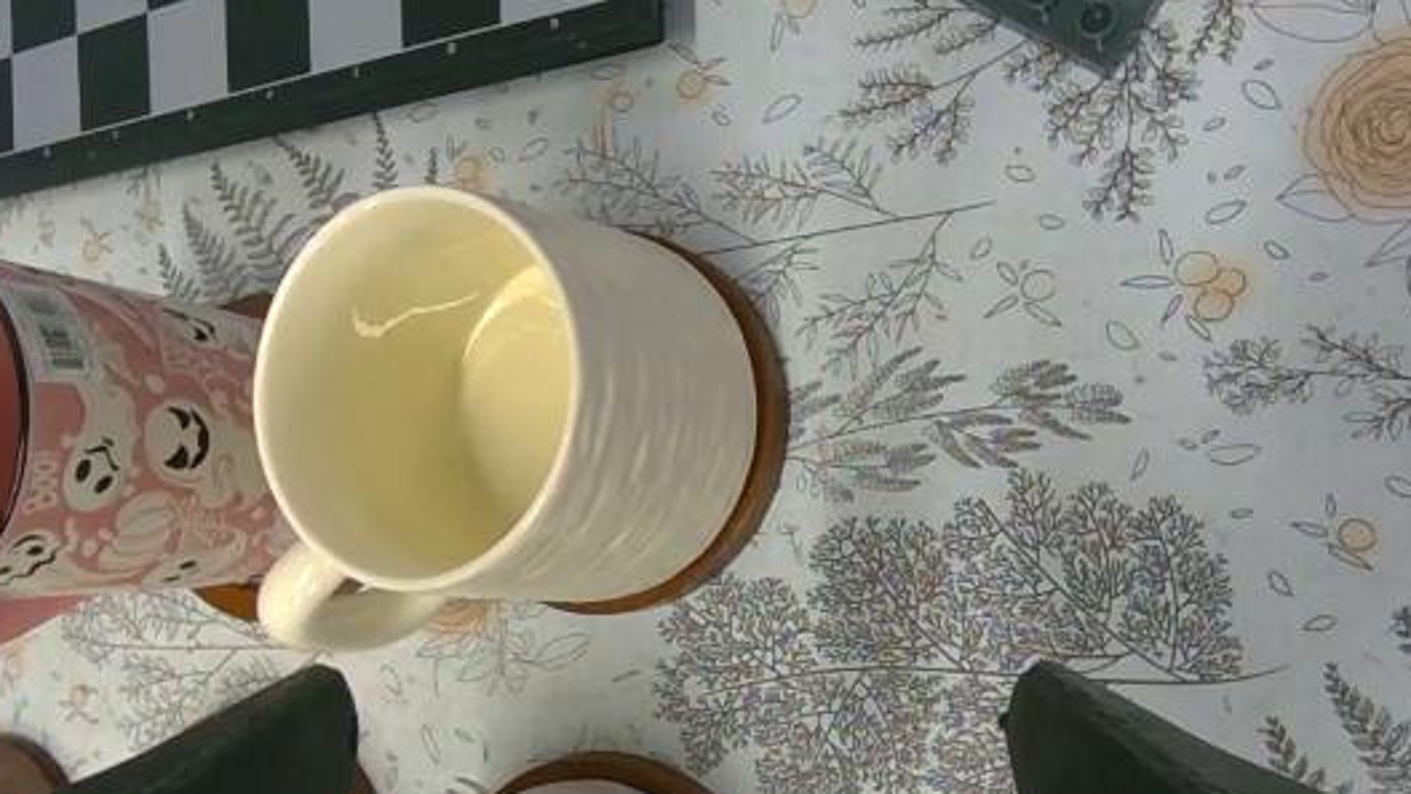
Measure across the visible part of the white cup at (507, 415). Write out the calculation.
Real span ≈ 12.4 cm
Edges: (255, 423), (757, 409)
Apparent span = √((757 - 255)² + (423 - 409)²) = 502 px
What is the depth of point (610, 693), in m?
0.342
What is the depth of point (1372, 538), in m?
0.260
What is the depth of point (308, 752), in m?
0.132
